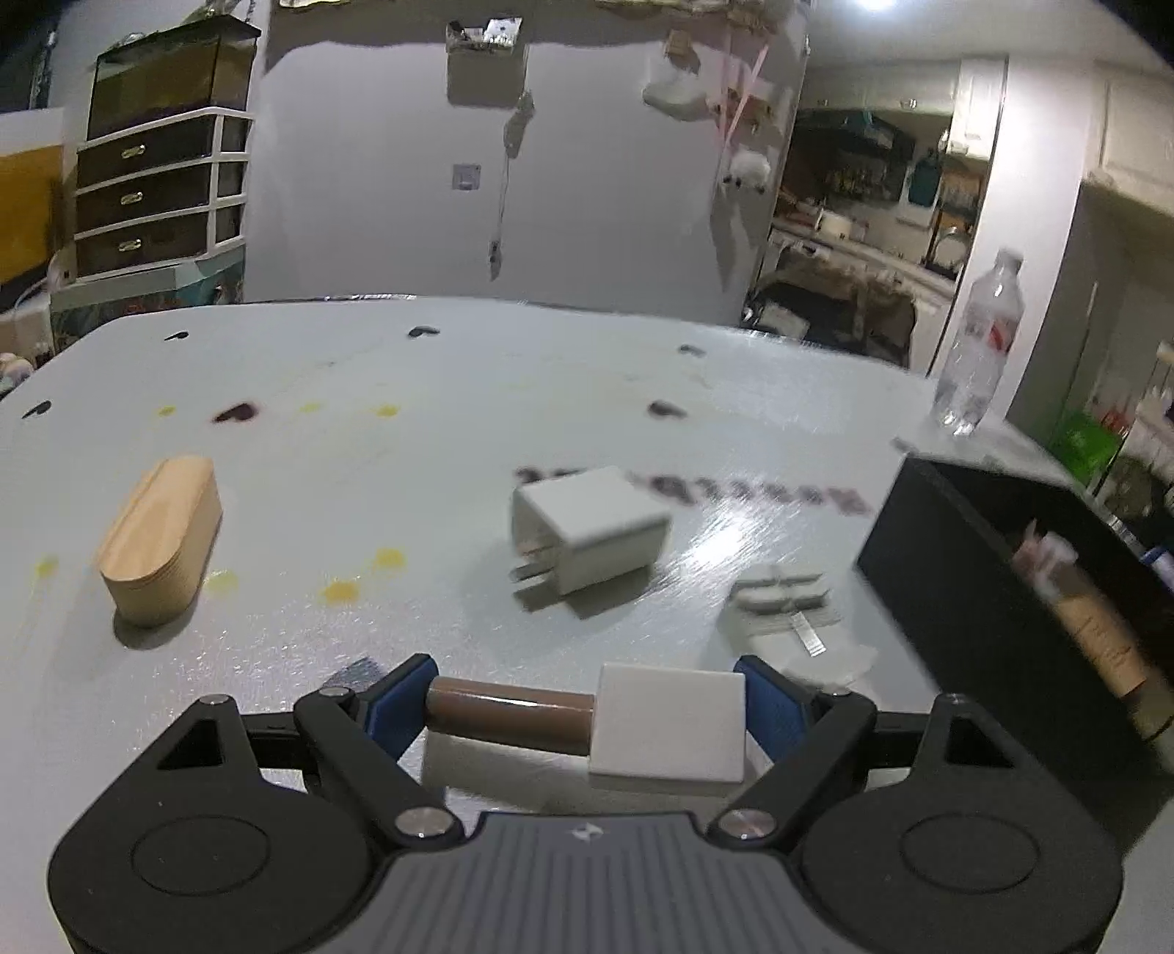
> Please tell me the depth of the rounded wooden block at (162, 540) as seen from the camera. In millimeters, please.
160 millimeters.
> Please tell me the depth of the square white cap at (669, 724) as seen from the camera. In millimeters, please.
120 millimeters.
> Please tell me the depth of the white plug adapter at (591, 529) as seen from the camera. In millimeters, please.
204 millimeters.
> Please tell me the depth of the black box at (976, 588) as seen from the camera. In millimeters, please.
180 millimeters.
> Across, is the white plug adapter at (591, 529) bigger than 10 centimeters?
No.
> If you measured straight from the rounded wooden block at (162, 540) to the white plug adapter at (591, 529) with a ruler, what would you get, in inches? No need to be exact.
7 inches.
